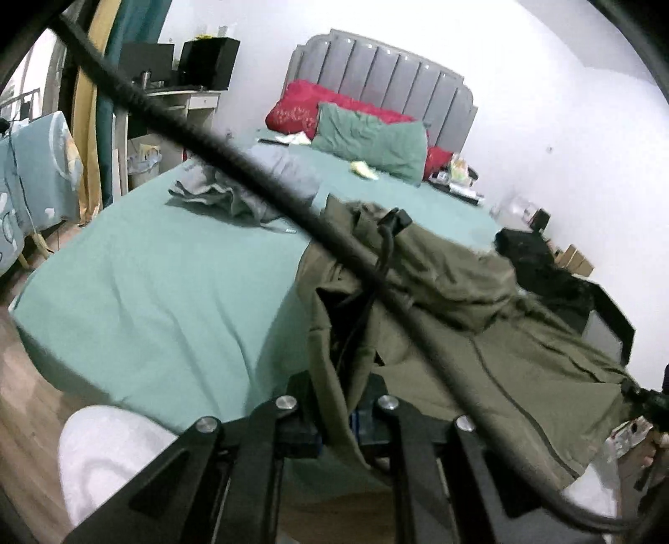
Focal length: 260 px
1. Does pixel (x=273, y=124) appear deeper in the image than pixel (x=184, y=413)?
(A) Yes (B) No
A
2. Which is closer: pixel (x=307, y=121), pixel (x=511, y=137)?
(A) pixel (x=511, y=137) (B) pixel (x=307, y=121)
B
3. Which object has the greater depth, pixel (x=378, y=146) or pixel (x=414, y=109)?
(A) pixel (x=378, y=146) (B) pixel (x=414, y=109)
B
